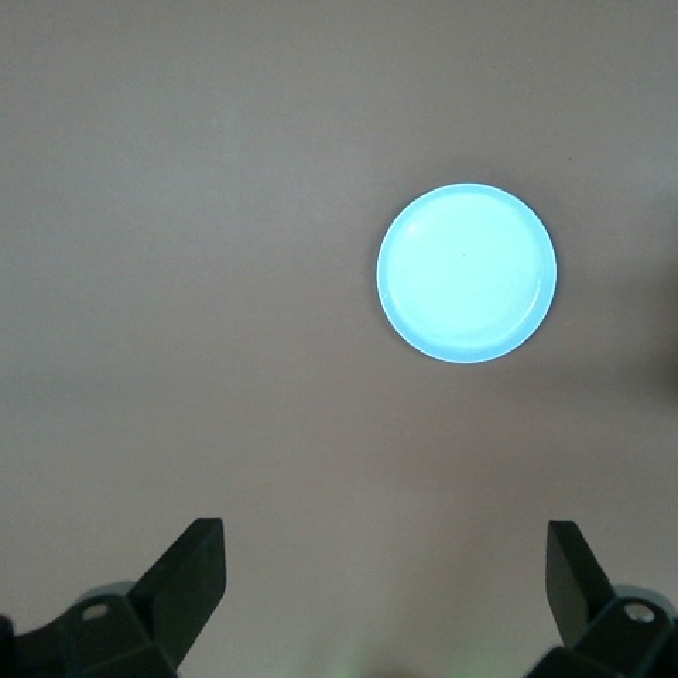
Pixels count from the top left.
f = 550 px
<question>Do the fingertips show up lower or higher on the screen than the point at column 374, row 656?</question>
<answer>higher</answer>
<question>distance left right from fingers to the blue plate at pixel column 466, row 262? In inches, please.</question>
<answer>right by 2.3 in</answer>
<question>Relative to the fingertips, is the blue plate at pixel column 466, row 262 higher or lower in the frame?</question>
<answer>higher</answer>
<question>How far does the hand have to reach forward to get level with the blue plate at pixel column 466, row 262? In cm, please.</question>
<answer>42.5 cm</answer>
